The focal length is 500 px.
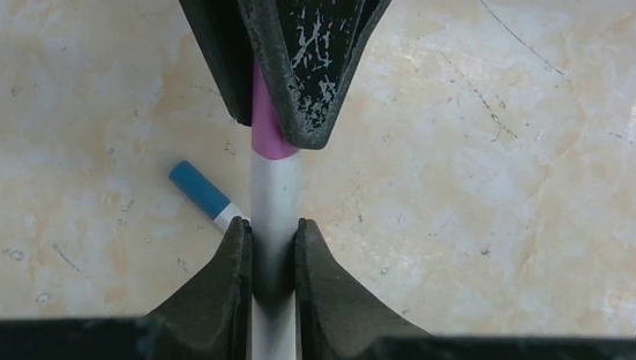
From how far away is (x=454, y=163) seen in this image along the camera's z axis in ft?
0.83

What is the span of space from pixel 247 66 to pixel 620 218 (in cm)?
22.9

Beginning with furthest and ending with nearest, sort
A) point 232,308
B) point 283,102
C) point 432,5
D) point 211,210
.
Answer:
point 432,5
point 211,210
point 283,102
point 232,308

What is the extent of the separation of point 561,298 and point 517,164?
7.0cm

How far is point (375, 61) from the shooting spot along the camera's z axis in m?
0.25

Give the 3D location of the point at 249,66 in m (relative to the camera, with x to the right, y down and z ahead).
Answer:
(-0.016, -0.027, 0.116)

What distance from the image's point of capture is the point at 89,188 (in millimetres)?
233

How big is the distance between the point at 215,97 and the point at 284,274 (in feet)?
0.43

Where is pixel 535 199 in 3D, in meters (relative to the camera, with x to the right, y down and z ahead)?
(0.108, 0.009, 0.259)

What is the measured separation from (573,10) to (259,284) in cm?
22.4

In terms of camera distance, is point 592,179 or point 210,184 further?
point 592,179

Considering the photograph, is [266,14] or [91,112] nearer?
[266,14]

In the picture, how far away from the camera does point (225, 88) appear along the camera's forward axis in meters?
0.12

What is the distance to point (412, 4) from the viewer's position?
9.91 inches

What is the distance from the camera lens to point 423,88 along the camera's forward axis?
25.2 centimetres

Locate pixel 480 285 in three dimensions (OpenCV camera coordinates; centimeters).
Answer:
(8.0, 5.2, 25.5)

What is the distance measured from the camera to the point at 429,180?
0.25m

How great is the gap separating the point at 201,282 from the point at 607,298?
0.788 ft

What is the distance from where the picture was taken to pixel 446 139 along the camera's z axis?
0.25 m

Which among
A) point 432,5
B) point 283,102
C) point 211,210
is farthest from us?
point 432,5

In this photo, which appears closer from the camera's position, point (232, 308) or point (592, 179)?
point (232, 308)

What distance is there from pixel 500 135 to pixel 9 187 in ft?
0.80

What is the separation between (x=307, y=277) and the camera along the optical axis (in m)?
0.10
